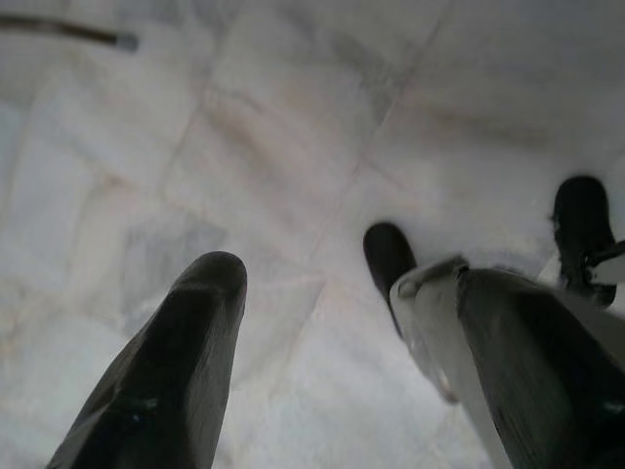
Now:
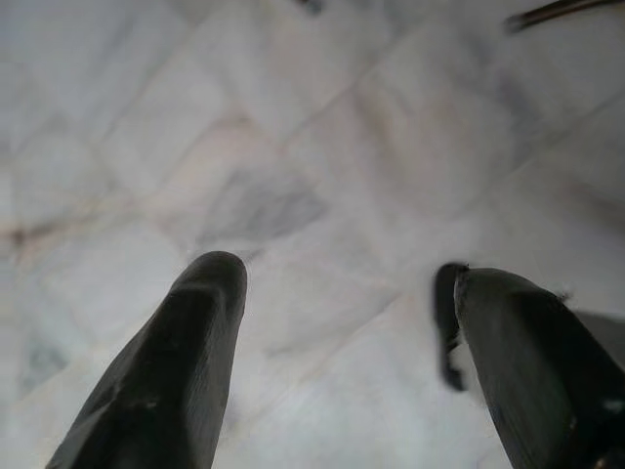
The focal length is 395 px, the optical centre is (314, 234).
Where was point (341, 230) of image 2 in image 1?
[246, 247]
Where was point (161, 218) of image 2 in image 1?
[81, 304]
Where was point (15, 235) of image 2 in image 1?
out of view
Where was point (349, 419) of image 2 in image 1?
[327, 413]
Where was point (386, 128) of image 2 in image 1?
[246, 134]
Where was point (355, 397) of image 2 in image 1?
[324, 391]
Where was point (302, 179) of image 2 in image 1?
[190, 215]
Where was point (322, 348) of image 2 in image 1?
[277, 360]
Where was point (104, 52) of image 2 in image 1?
out of view
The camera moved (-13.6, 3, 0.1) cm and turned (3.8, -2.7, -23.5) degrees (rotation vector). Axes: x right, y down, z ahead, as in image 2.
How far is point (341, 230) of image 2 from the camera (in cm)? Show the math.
Same point in image 1: (246, 247)
Lens distortion: small
With the camera's turn undone = (246, 247) rotated by (-3.8, 2.7, 23.5) degrees = (260, 248)
Parallax in x = 260 - 341 = -81 px
Pixels from centre = 260 - 314 = -54 px
Depth = (focal length × move right - pixels from centre × move ahead) / parallax = (395 × (-13.6) - (-54) × 0.1) / (-81) = (-5372 - (-5.4)) / (-81) = -5366.6 / (-81) = 66.3 cm
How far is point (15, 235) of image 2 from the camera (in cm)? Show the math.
Same point in image 1: out of view, so can't triangulate
Depth by eye ≈ 81.6 cm
